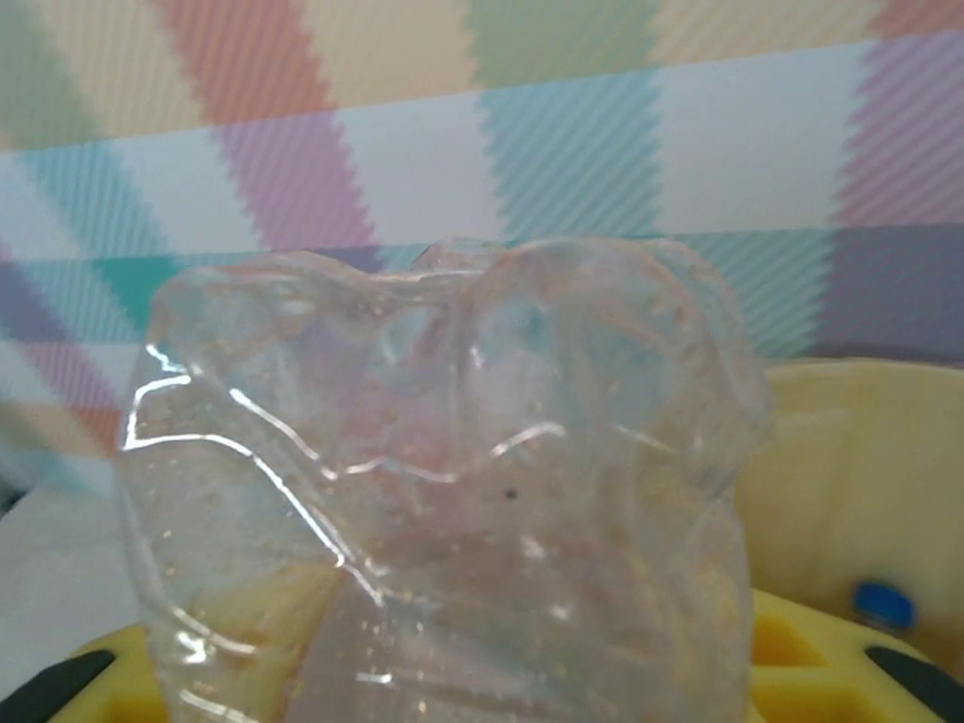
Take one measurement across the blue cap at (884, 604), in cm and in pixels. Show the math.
Actual size ≈ 2.2 cm
Edges: (878, 622), (891, 586)
Apparent size = √((891 − 878)² + (622 − 586)²) = 38 px
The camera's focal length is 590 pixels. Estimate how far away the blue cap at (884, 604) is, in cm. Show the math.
Distance = focal length × actual size / apparent size = 590 × 2.2 / 38 = 34.2 cm
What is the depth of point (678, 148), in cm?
29.6
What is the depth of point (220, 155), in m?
0.373
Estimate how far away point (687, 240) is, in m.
0.327
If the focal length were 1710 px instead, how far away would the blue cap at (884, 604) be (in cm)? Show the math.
Distance = focal length × actual size / apparent size = 1710 × 2.2 / 38 = 99.0 cm
